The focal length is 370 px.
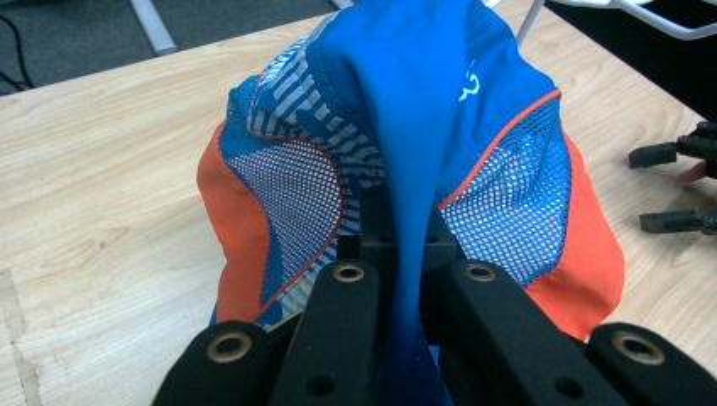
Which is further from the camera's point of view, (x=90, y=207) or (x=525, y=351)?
(x=90, y=207)

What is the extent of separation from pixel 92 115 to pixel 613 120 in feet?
1.88

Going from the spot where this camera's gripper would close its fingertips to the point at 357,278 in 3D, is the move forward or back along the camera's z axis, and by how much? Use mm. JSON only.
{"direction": "back", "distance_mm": 39}

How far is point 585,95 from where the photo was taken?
0.46 meters

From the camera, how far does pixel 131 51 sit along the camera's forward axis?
126.6 centimetres

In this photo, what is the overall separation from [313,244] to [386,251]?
0.148 ft

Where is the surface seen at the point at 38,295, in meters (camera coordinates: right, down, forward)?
(-0.225, 0.065, 0.256)

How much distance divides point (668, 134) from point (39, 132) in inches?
26.86

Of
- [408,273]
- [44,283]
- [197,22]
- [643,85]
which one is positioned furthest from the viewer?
[197,22]

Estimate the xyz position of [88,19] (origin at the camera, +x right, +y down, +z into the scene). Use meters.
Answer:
(-0.978, -0.668, 1.325)

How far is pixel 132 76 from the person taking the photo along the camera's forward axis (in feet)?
1.23

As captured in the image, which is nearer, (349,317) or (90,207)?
(349,317)

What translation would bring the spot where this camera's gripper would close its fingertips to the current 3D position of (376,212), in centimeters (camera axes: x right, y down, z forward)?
(-0.6, -0.4, -1.6)

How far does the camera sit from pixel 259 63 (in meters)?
0.41

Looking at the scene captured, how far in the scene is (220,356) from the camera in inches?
2.27

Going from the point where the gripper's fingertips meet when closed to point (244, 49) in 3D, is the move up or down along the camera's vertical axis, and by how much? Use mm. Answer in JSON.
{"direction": "up", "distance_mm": 183}

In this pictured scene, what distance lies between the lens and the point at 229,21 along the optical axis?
1429mm

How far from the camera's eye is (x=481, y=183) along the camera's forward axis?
0.401 ft

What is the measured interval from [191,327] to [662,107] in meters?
0.60

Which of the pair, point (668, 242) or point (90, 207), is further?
point (668, 242)

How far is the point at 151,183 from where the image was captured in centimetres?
31.4

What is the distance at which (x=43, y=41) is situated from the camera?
124.1 centimetres

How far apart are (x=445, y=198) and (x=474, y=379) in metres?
0.06

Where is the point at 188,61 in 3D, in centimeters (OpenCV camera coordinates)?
(-18.4, -15.4, 39.9)

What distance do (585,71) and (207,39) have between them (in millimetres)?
1290

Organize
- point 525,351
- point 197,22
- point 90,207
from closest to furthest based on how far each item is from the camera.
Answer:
point 525,351
point 90,207
point 197,22

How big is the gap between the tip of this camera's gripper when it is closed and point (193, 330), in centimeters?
20.9
